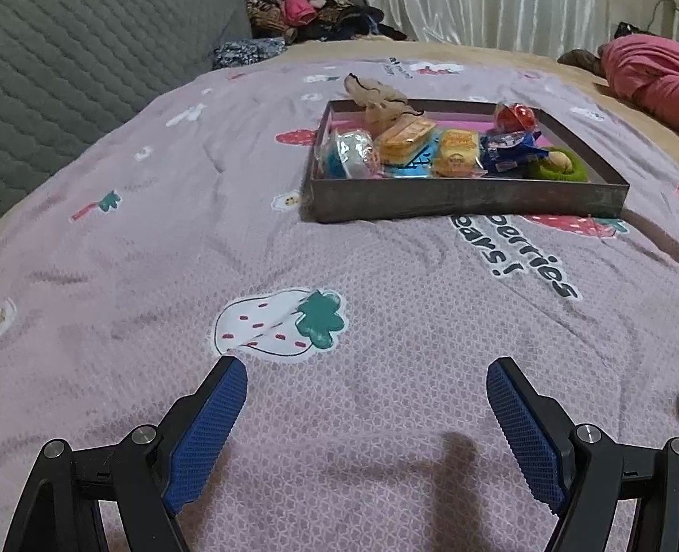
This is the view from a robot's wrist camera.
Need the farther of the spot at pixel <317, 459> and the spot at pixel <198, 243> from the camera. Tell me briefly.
The spot at pixel <198, 243>, it's more distant.
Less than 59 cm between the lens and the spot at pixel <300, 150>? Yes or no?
Yes.
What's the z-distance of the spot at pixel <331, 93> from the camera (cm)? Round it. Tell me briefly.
It's 53 cm away.
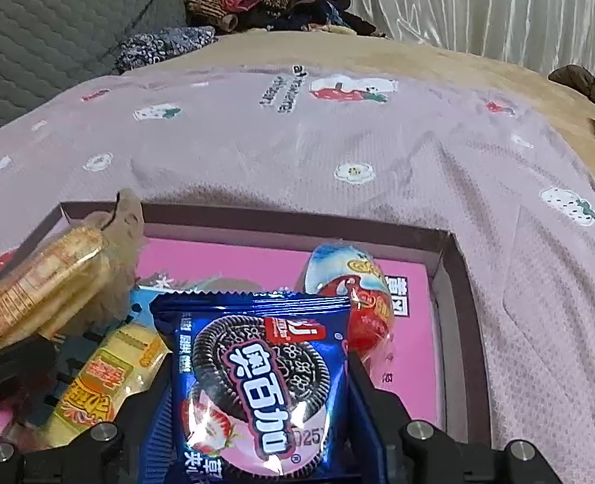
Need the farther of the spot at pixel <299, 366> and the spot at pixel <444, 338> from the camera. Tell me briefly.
The spot at pixel <444, 338>, it's more distant.
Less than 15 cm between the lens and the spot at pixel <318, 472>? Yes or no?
Yes.
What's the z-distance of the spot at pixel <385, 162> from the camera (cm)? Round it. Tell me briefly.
It's 33 cm away.
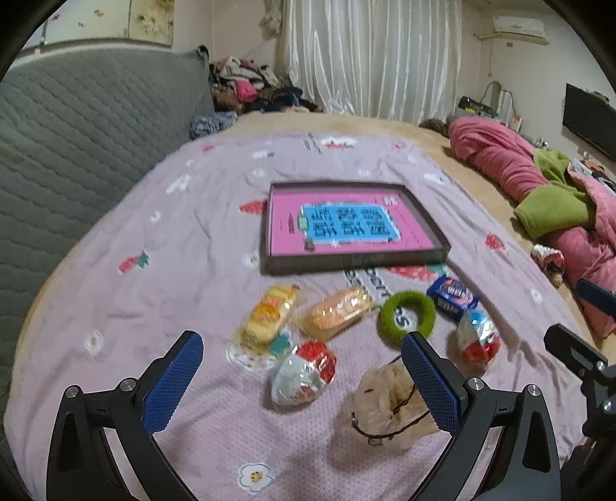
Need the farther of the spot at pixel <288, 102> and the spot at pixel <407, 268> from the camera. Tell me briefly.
The spot at pixel <288, 102>, it's more distant.
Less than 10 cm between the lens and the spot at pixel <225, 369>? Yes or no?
No.
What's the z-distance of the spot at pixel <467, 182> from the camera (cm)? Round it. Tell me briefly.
It's 65 cm away.
